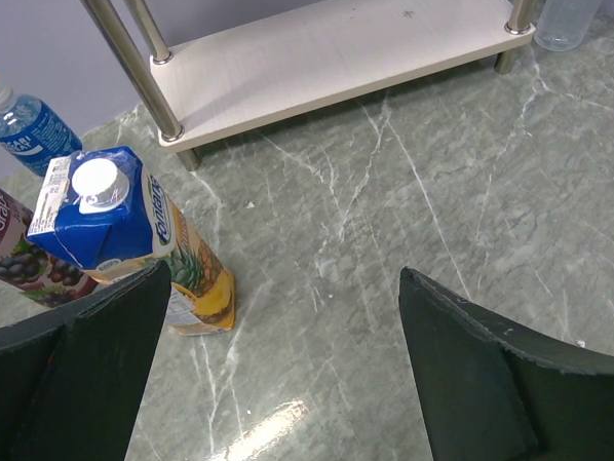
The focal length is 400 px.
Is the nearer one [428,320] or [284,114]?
[428,320]

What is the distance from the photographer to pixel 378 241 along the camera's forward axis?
1.522 feet

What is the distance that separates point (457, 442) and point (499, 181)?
0.448m

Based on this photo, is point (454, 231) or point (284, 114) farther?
point (284, 114)

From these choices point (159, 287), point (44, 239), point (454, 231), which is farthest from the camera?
point (454, 231)

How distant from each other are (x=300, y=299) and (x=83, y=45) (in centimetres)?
45.7

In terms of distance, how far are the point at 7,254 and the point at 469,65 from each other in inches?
24.35

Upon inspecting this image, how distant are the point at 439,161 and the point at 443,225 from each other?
93 mm

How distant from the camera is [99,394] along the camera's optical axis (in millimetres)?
98

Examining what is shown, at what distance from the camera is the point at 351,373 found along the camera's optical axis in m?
0.398

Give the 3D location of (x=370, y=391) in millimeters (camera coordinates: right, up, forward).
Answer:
(61, -155, 388)

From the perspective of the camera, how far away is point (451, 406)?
99 mm

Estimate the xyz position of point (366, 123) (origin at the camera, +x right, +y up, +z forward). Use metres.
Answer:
(0.081, 0.147, 0.555)

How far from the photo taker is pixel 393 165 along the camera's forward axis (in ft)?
1.684

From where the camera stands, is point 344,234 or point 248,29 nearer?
point 344,234

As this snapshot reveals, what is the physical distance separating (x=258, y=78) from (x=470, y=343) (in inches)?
20.06

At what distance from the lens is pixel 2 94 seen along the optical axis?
14.92 inches

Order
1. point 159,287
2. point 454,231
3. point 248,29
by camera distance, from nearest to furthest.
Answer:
point 159,287 < point 454,231 < point 248,29

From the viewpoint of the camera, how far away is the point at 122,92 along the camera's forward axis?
615 mm

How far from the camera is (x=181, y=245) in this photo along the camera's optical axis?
1.023 ft

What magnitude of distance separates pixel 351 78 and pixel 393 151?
10.7cm

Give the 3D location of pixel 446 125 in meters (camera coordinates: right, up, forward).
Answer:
(0.185, 0.139, 0.534)

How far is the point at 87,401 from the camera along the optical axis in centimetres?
9.3
